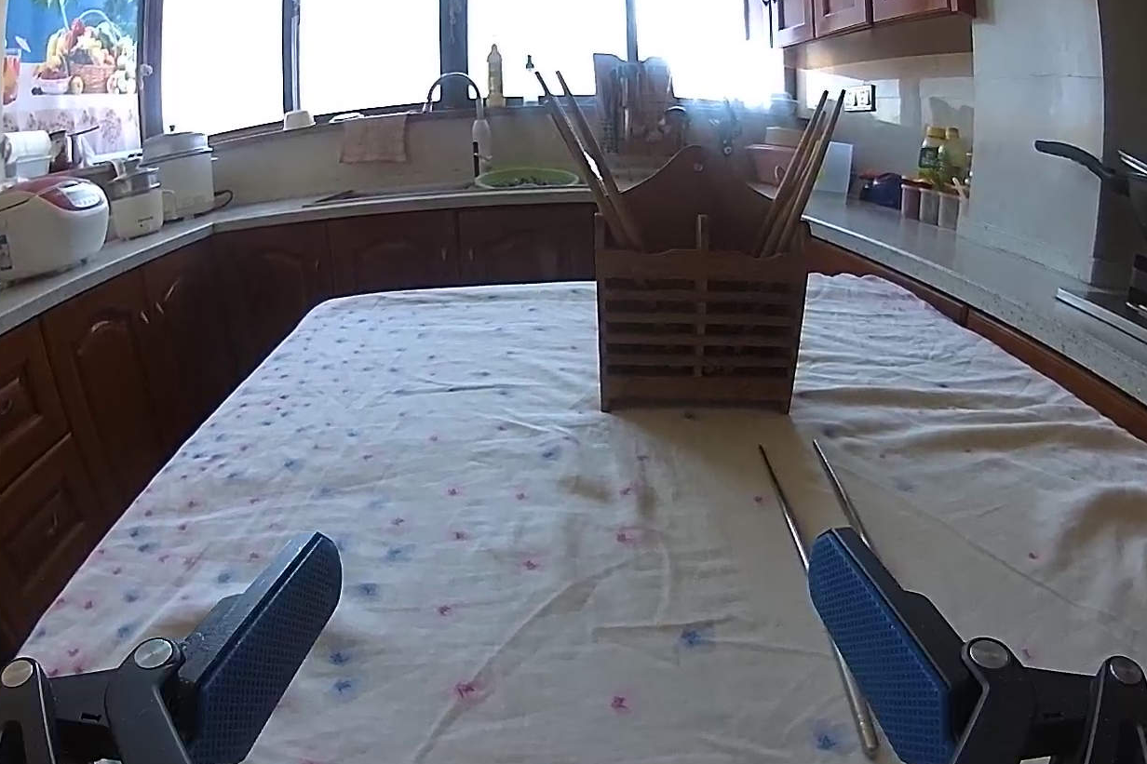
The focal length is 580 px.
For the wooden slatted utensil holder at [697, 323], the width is 144 millimeters.
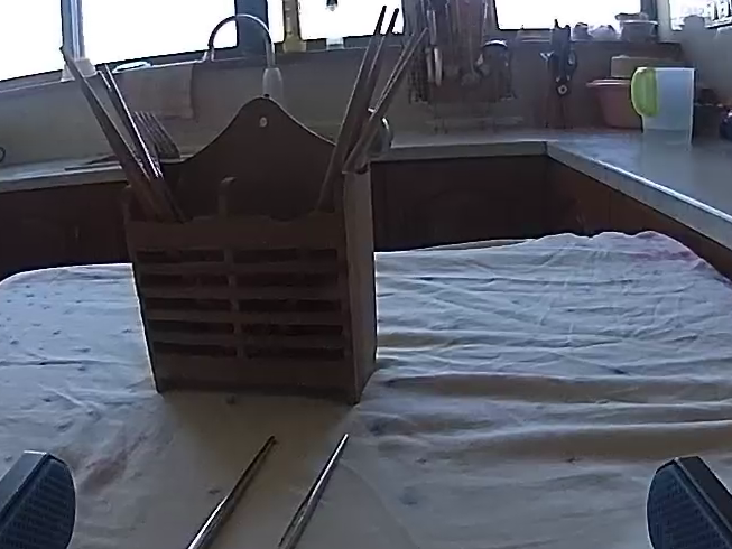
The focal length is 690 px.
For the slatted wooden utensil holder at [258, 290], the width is 156 millimeters.
